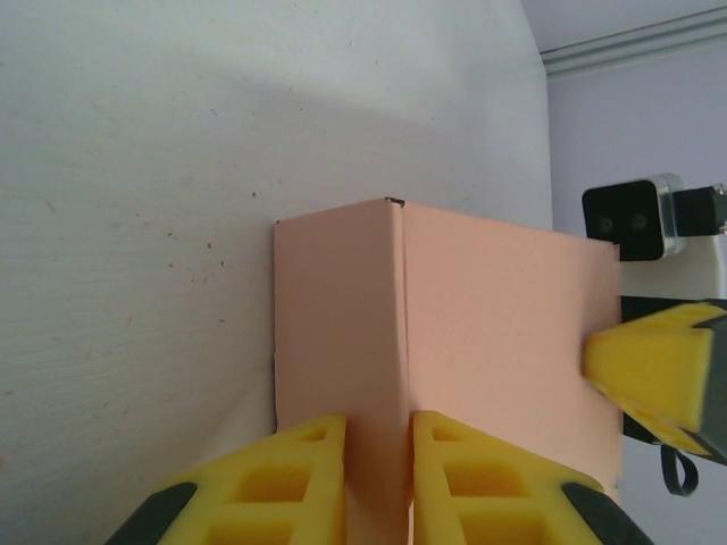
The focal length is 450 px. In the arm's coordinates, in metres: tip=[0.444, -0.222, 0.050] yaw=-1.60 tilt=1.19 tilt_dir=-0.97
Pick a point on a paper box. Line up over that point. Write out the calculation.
Paper box: at (500, 329)
Where the gripper would land: (260, 423)
Gap right in the image ≈ 0.030 m
Gap up in the image ≈ 0.022 m
Image right, in the arm's axes = (cos(yaw), sin(yaw)) = (cos(-1.60), sin(-1.60)) = (-0.029, -1.000)
Image up, in the arm's axes = (-sin(yaw), cos(yaw)) = (1.000, -0.029)
Move = gap right · image right + gap up · image up = 0.030 · (-0.029, -1.000) + 0.022 · (1.000, -0.029) = (0.021, -0.031) m
New position = tip + move = (0.444, -0.222) + (0.021, -0.031) = (0.465, -0.253) m
Length of the move = √(0.021² + (-0.031)²) = 0.037 m
Lined up before moving (within 0.02 m)? 0.037 ≥ 0.02, so no
